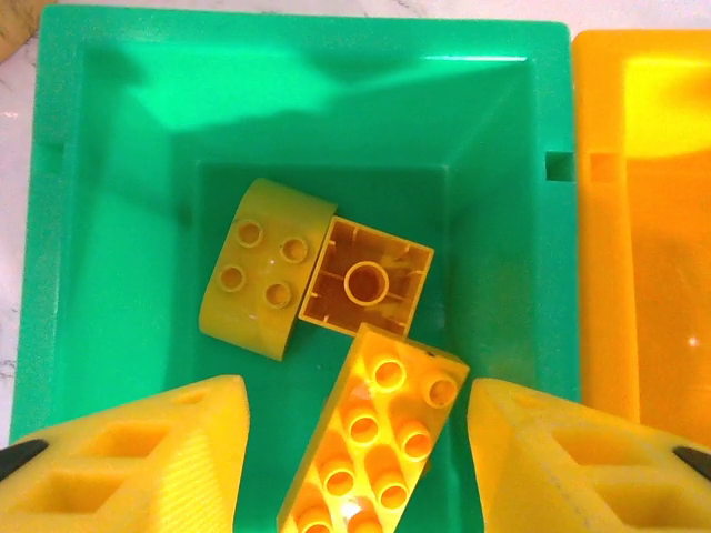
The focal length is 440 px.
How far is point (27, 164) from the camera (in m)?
0.171
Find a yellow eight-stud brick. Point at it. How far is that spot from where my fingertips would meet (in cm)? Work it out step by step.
Where the fingertips would meet: pixel (358, 400), depth ≈ 9.5 cm
Yellow eight-stud brick: pixel (378, 444), depth ≈ 11.8 cm
Forward = object depth - fingertip depth = 11.8 - 9.5 = 2.3 cm
Right of the fingertips ≈ 0.6 cm
Down from the fingertips ≈ 1.9 cm
Total distance = sqrt(forward^2 + right^2 + down^2) = sqrt(2.3^2 + 0.6^2 + 1.9^2) = 3.0 cm
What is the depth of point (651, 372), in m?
0.169
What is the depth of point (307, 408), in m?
0.165
